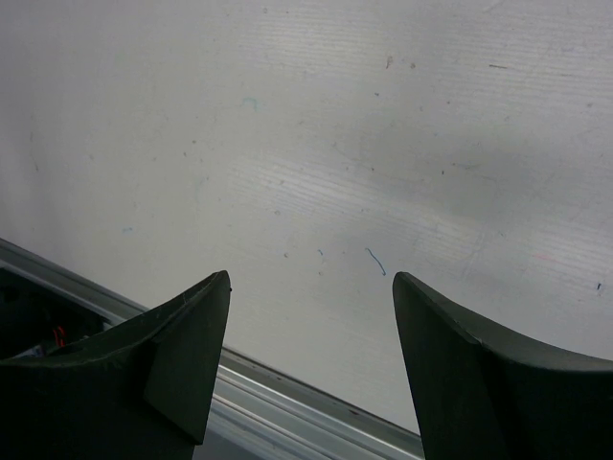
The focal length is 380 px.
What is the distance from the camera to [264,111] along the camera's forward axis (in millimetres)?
281

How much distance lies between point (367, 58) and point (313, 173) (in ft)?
0.279

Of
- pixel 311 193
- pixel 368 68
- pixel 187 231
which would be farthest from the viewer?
pixel 187 231

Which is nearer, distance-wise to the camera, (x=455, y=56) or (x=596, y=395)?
(x=596, y=395)

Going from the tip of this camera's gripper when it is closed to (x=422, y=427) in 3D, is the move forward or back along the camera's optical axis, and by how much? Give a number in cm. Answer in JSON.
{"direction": "back", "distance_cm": 3.8}

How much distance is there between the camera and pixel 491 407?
68 mm

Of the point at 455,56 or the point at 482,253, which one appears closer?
the point at 455,56

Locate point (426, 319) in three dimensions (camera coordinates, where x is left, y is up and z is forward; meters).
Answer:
(-0.032, -0.024, 0.106)

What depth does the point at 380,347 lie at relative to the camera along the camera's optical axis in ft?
0.974

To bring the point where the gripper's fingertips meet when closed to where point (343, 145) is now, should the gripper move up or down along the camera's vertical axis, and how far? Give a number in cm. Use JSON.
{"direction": "up", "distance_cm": 8.1}

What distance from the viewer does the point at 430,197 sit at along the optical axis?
0.249 meters

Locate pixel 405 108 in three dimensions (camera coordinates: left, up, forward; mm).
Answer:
(-58, 81, 240)

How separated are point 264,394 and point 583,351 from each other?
0.869 ft

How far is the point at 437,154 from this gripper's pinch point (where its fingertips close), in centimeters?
13.9

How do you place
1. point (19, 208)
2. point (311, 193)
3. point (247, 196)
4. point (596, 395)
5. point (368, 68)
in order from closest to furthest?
point (596, 395), point (368, 68), point (311, 193), point (247, 196), point (19, 208)

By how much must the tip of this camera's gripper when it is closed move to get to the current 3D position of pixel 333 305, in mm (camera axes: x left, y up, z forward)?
(-17, -38, 154)

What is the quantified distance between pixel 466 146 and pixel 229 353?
28.3 centimetres

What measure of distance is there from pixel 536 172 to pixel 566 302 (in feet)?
0.276

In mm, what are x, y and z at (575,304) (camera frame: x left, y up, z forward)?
(-161, -42, 230)

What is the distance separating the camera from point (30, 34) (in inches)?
14.28

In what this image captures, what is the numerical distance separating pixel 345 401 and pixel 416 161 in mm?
213

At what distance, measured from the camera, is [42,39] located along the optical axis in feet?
1.174

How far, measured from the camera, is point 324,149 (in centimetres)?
27.0

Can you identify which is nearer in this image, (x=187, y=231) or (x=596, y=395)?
(x=596, y=395)

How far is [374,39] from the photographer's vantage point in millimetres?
236

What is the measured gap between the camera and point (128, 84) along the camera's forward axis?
329 mm

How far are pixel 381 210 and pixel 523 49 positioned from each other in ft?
0.407
